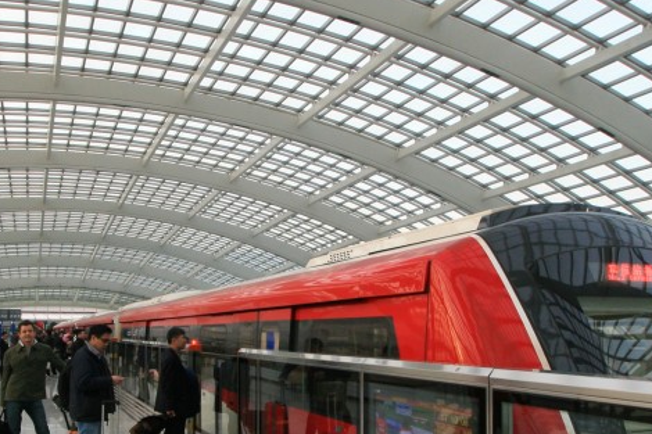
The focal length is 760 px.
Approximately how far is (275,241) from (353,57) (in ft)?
94.2

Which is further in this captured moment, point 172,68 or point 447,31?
point 172,68

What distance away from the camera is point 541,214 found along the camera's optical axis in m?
6.32

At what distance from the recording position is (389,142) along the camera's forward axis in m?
36.0

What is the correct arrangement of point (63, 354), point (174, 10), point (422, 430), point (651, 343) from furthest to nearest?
point (174, 10) → point (63, 354) → point (651, 343) → point (422, 430)

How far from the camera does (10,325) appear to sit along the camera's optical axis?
6397 cm

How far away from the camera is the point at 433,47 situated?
82.0 feet

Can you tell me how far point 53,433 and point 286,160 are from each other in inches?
1158

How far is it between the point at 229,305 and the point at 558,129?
78.2ft

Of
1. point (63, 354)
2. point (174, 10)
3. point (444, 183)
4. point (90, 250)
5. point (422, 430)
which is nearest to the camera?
point (422, 430)

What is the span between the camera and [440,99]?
3108cm

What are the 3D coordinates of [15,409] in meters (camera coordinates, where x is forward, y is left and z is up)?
(8.57, 3.66, -2.27)

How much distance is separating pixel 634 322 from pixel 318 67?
2524cm

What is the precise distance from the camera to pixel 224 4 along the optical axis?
2595 cm

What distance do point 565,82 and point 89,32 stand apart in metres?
16.6

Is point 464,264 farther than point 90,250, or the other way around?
point 90,250

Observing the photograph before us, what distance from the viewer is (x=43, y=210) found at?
50.3m

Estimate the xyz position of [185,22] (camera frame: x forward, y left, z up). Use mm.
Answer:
(27177, 4935, 6639)

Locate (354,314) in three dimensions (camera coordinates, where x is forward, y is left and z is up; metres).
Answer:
(6.80, -0.25, -0.88)

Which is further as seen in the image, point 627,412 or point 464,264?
point 464,264

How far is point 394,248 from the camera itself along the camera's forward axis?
7955 millimetres

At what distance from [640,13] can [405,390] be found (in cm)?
2245

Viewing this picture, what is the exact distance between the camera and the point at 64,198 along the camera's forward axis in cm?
5091
